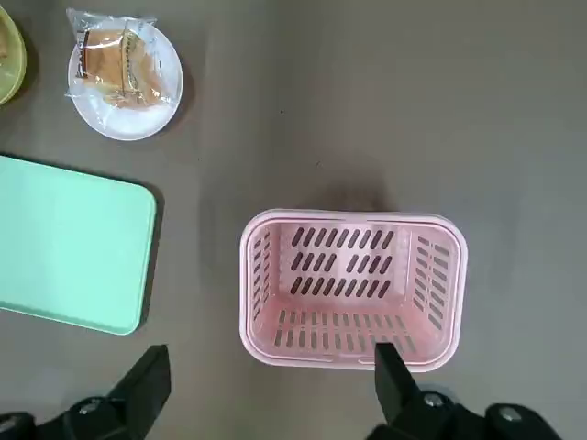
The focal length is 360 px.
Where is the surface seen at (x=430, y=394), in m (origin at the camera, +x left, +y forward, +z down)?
(-0.038, 0.099, 0.049)

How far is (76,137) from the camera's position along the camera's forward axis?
584 mm

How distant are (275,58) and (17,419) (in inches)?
21.62

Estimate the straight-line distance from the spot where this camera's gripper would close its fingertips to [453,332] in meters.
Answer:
0.365

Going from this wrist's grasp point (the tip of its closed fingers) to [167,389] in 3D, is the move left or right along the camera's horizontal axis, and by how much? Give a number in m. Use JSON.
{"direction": "left", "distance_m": 0.041}

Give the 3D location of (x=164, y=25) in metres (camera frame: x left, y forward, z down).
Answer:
(0.203, 0.552, -0.308)

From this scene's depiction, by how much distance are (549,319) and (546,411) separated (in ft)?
0.533

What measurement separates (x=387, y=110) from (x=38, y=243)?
24.60 inches

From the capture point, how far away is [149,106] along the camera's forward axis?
56.0cm

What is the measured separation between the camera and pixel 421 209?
0.566 m

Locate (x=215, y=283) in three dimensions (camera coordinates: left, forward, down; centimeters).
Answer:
(13.5, 60.3, 10.5)

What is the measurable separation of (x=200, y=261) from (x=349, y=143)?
314mm

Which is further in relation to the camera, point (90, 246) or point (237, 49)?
point (90, 246)

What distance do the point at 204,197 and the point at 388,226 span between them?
30.3cm

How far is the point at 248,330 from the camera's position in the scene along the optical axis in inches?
17.91

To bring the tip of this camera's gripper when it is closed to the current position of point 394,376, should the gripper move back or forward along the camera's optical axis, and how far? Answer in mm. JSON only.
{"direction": "back", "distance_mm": 44}

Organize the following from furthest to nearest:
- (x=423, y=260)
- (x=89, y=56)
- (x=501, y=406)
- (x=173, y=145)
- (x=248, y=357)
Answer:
(x=248, y=357) → (x=173, y=145) → (x=423, y=260) → (x=89, y=56) → (x=501, y=406)

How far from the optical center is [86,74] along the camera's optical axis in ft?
1.520

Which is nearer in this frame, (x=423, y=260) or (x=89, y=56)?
(x=89, y=56)

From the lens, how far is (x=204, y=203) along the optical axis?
0.586 meters

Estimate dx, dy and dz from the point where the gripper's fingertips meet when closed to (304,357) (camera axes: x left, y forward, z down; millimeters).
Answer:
(-21, 299, 120)

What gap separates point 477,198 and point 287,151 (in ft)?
1.015

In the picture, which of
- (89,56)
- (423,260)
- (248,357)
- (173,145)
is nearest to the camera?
(89,56)

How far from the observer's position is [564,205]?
21.72 inches

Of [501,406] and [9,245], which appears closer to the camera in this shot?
[501,406]

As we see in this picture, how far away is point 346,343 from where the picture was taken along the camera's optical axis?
490 millimetres

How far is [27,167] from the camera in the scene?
590mm
